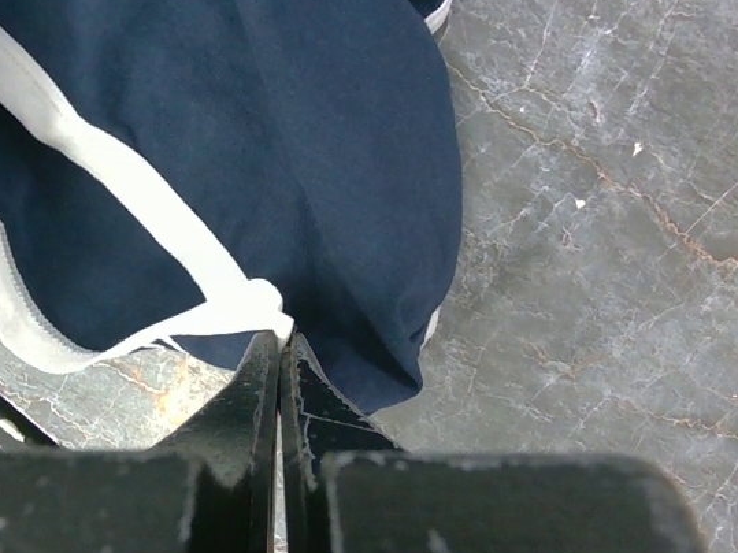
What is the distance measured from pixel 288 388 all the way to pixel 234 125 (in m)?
0.109

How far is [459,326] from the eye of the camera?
0.211 metres

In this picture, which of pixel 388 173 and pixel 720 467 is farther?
pixel 720 467

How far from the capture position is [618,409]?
0.225 metres

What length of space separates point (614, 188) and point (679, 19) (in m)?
0.053

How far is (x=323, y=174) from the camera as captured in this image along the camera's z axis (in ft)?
0.597

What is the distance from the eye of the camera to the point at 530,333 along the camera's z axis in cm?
21.4

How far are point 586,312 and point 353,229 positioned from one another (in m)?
0.088

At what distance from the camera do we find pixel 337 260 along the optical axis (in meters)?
0.190

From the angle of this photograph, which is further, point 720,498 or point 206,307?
point 720,498

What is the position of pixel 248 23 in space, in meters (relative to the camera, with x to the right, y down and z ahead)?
(-0.036, -0.076, 0.173)

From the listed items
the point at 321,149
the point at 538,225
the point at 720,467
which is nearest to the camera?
the point at 321,149

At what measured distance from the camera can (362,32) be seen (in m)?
0.172

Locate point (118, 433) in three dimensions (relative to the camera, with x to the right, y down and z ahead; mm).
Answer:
(-92, 58, 207)

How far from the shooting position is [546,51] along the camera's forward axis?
7.60 inches

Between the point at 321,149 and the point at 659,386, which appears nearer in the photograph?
the point at 321,149

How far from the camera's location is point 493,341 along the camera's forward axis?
0.701 feet

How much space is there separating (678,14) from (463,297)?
0.356ft

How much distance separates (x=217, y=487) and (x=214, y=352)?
0.162m

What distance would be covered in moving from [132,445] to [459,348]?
124mm

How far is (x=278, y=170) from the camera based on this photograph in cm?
18.9

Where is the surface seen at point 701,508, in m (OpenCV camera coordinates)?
(0.122, 0.086, 0.237)

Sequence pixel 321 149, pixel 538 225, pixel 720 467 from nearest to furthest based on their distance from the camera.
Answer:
pixel 321 149 → pixel 538 225 → pixel 720 467
